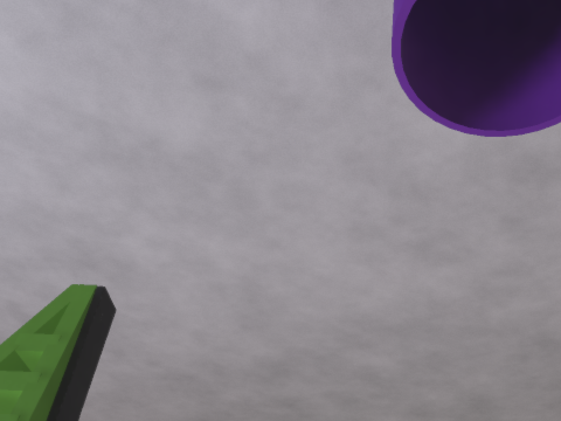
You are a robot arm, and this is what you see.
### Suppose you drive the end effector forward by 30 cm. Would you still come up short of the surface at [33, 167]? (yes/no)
no

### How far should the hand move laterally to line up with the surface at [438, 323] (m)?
0.053 m to the right

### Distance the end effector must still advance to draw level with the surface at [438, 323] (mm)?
221 mm

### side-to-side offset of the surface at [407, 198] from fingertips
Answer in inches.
0.8 in to the right

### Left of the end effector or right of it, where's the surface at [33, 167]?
left

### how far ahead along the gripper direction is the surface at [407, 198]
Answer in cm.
22.0 cm

